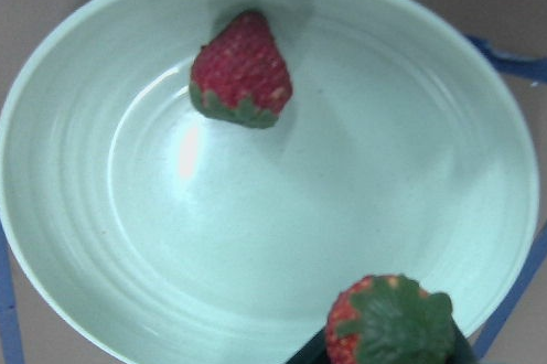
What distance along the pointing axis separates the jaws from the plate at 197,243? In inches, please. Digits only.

2.4

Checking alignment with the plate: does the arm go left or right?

left

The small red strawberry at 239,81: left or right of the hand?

left

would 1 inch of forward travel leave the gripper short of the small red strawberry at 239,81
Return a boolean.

False

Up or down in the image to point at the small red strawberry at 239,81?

up

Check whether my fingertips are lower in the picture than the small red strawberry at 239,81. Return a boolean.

True

